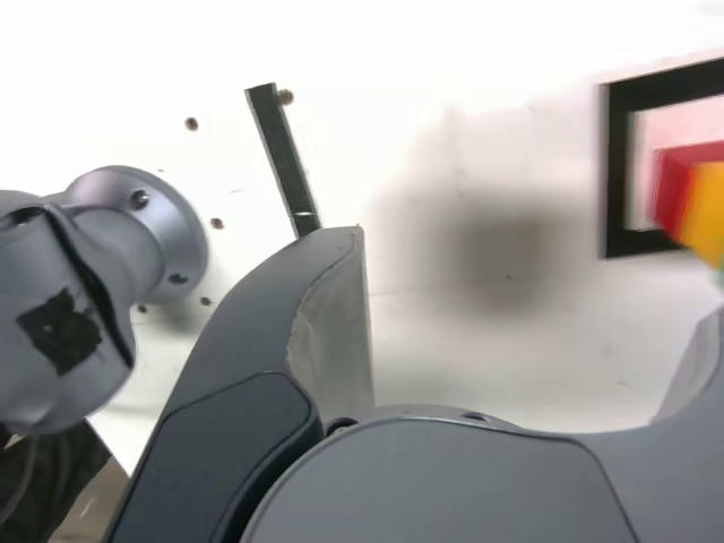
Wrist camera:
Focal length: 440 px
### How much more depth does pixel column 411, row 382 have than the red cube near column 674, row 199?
~127 mm

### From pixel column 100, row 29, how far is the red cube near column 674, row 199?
~329 mm

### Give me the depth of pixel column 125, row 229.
~274 mm

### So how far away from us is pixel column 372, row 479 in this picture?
~55 mm

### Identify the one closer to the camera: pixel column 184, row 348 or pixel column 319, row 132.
Pixel column 319, row 132

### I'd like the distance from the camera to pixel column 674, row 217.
~228 mm

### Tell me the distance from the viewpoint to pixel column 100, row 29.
~251 mm

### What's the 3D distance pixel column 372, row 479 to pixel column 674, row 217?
~243 mm

